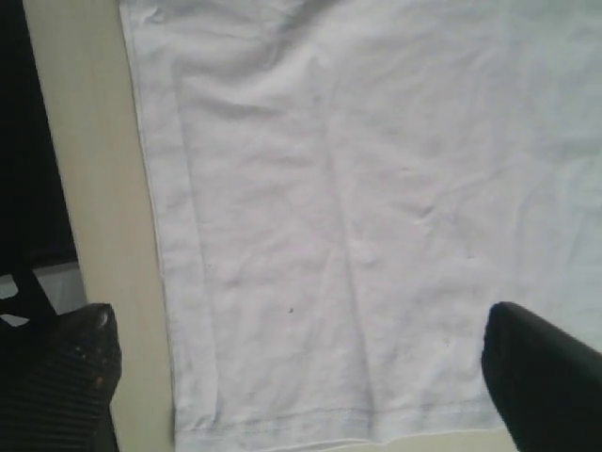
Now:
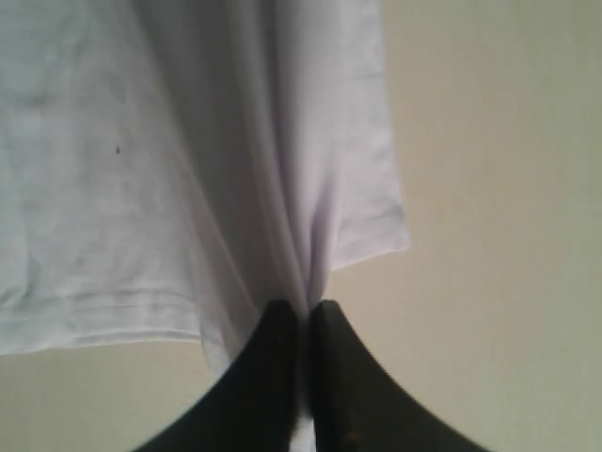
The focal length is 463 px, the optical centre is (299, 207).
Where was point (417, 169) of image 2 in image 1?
out of view
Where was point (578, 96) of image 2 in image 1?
out of view
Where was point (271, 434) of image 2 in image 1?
on the gripper
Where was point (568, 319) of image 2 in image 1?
out of view
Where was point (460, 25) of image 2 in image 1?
out of view
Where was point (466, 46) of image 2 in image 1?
out of view
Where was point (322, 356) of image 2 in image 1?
on the gripper
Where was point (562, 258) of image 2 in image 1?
out of view
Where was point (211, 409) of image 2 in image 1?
on the gripper
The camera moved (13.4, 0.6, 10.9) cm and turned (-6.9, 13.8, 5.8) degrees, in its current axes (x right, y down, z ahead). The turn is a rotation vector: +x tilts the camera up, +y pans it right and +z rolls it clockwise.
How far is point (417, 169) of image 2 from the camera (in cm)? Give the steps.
In image 1: out of view, so can't triangulate
Depth by eye ≈ 27.9 cm
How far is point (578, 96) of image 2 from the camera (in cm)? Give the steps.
In image 1: out of view, so can't triangulate
Depth by eye ≈ 30.8 cm
